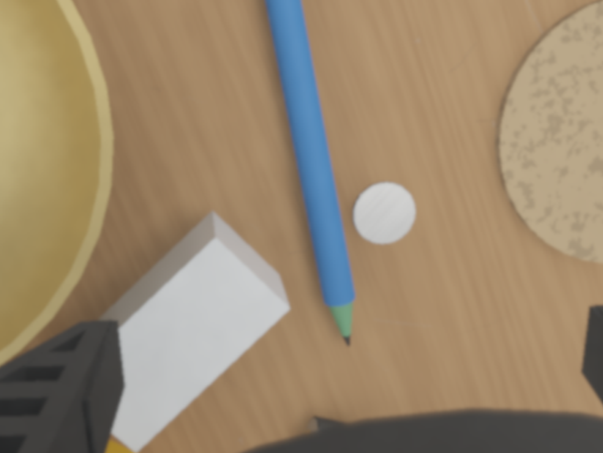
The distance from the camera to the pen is 21 cm.
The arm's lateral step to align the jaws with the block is 4 cm to the left.
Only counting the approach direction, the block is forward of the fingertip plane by 9 cm.
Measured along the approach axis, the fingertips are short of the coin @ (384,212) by 13 cm.
